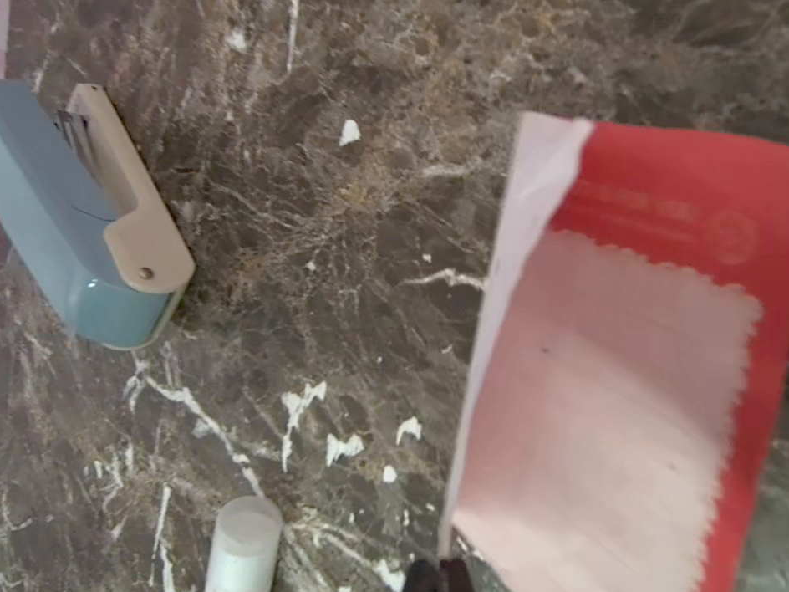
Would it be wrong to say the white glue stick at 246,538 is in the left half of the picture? no
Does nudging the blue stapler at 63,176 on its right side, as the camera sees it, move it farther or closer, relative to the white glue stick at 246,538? farther
